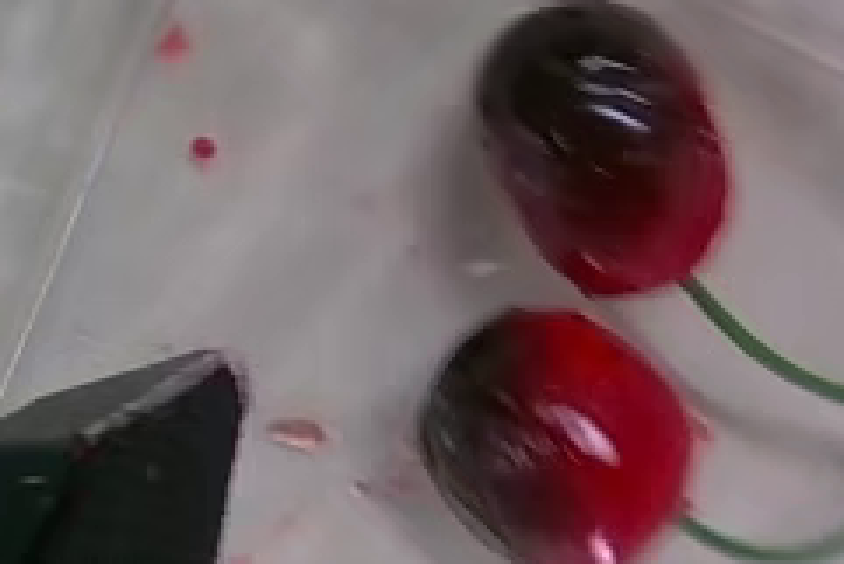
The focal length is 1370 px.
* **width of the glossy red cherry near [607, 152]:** 0.9 inches
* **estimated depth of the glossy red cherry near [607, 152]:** 5.4 inches
